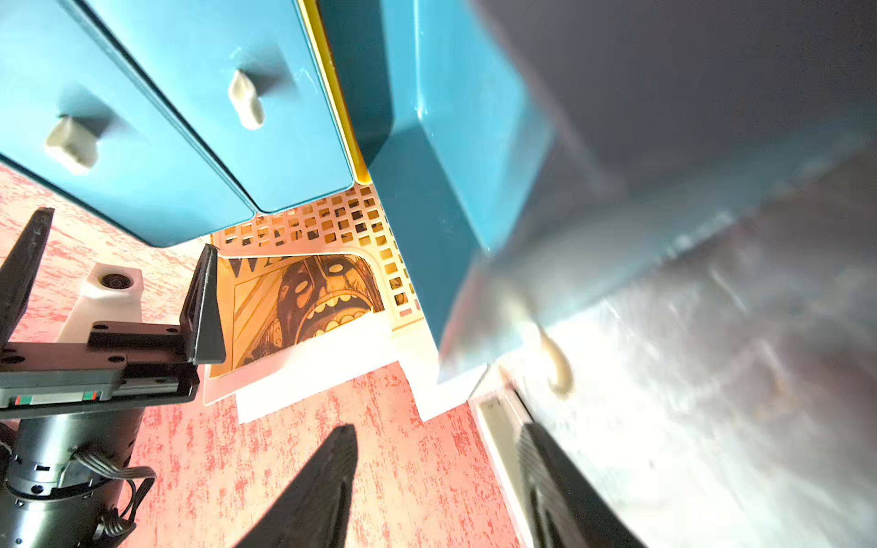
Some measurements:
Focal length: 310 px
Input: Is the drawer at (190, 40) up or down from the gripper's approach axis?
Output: up
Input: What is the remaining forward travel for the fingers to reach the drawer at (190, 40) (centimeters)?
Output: 9.3 cm
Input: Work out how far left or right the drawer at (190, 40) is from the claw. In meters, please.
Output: left: 0.104 m
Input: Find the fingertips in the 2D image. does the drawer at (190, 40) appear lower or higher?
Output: higher
